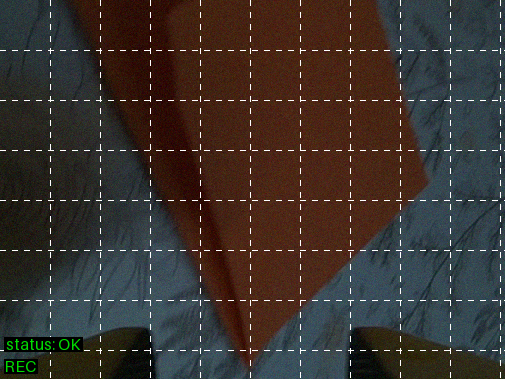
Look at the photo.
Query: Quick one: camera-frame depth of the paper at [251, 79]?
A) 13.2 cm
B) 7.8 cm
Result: A) 13.2 cm
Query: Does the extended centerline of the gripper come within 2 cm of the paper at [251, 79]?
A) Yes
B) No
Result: B) No
